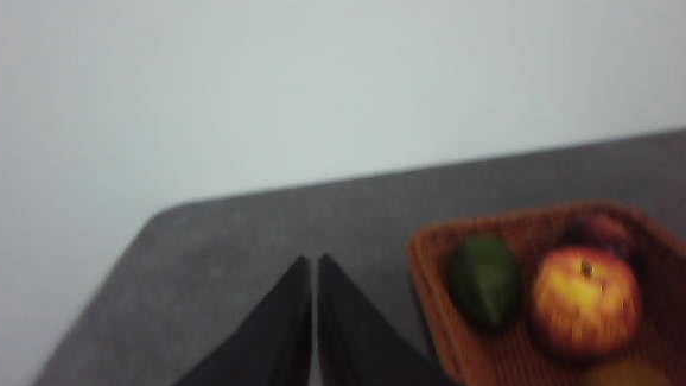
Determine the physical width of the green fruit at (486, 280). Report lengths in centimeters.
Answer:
5.4 centimeters
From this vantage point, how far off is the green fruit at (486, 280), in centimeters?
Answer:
40.0 centimeters
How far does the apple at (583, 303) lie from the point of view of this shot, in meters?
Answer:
0.342 meters
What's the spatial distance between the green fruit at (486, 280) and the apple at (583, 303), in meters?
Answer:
0.072 meters
